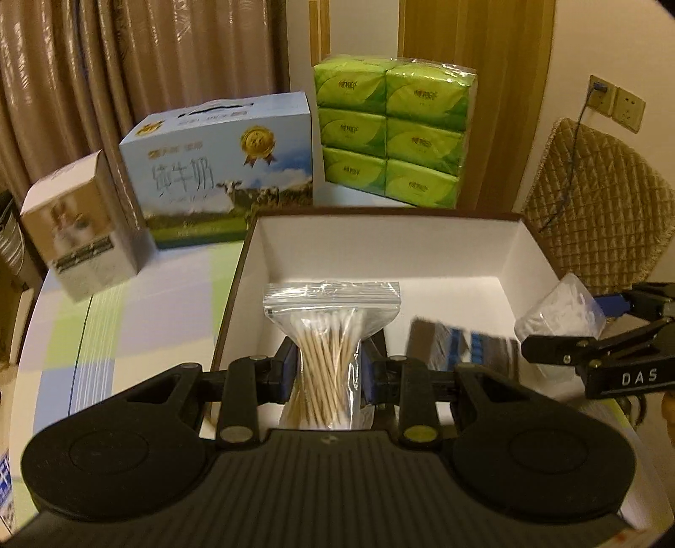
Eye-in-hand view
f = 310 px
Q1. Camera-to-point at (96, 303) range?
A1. approx. 39.4 cm

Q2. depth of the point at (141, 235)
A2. approx. 50.9 cm

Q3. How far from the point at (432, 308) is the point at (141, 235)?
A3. approx. 51.0 cm

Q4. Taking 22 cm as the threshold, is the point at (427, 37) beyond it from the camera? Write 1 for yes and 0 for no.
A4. 1

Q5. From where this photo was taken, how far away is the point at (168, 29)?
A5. approx. 79.8 cm

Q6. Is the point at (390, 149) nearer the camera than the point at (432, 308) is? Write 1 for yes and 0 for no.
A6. 0

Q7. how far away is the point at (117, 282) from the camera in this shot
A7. approx. 42.2 cm

